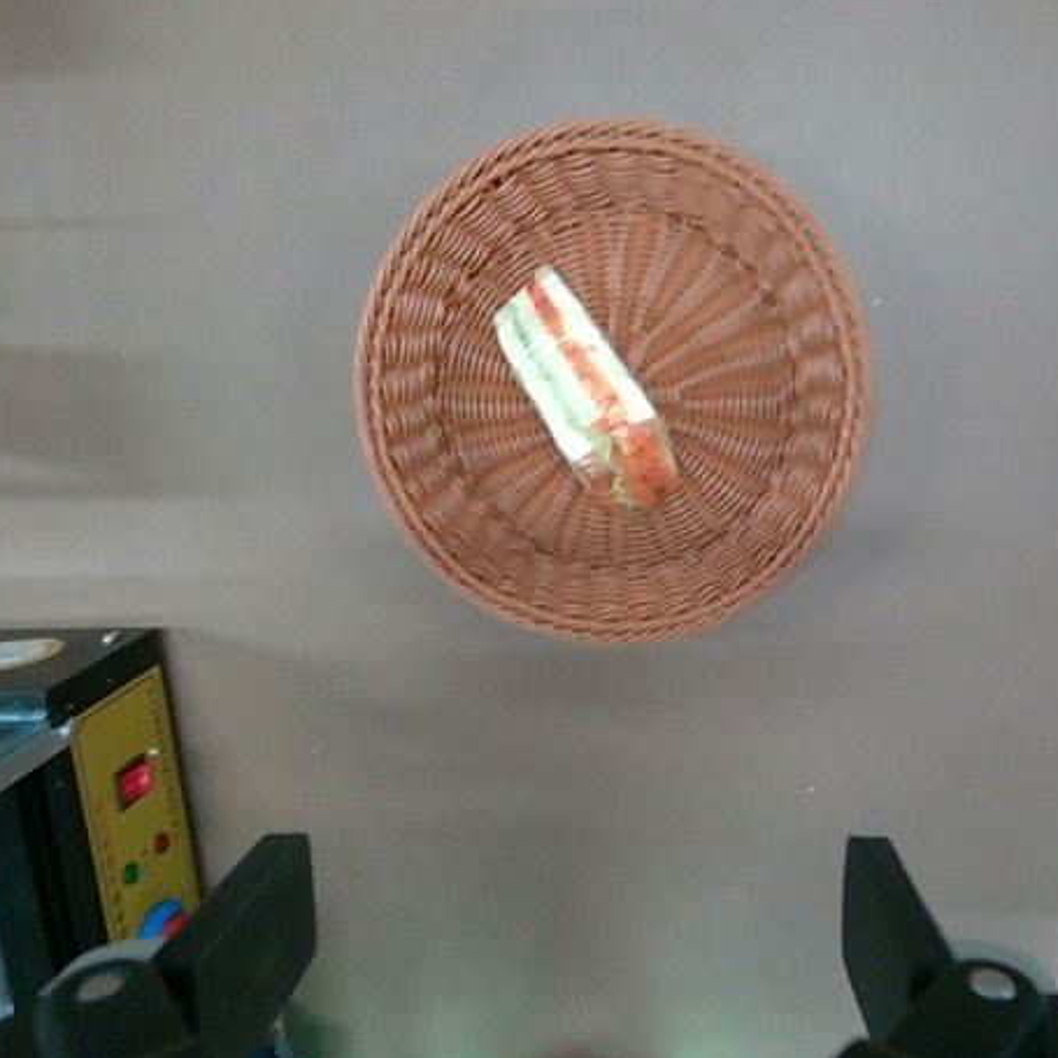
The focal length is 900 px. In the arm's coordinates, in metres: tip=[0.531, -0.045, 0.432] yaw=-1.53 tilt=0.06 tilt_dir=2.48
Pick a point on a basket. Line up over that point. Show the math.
Basket: pixel (705, 270)
Spot straight below the gripper: (653, 507)
Offset right in the picture ≈ 0.034 m
Offset up in the picture ≈ 0.143 m
Picture right, in the arm's axes = (cos(yaw), sin(yaw)) = (cos(-1.53), sin(-1.53)) = (0.041, -0.999)
Picture up, in the arm's axes = (-sin(yaw), cos(yaw)) = (0.999, 0.041)
Move = offset right * picture right + offset up * picture up = 0.034 * (0.041, -0.999) + 0.143 * (0.999, 0.041) = (0.144, -0.028) m
Target = tip + move = (0.531, -0.045) + (0.144, -0.028) = (0.675, -0.073) m
Length of the move = sqrt(0.144^2 + (-0.028)^2) = 0.147 m
Lined up to begin with (within 0.02 m)? 0.147 >= 0.02, so no
